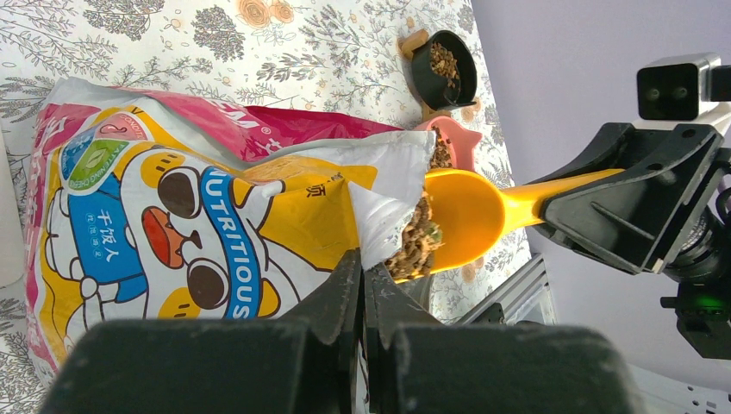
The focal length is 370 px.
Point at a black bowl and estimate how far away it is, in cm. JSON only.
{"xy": [445, 97], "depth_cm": 59.9}
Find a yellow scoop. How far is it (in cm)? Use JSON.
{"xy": [478, 211], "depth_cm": 21.5}
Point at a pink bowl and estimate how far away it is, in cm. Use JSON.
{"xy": [463, 138], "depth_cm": 61.8}
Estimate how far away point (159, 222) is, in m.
0.177
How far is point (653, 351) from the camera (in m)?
0.751
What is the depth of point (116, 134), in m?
0.205
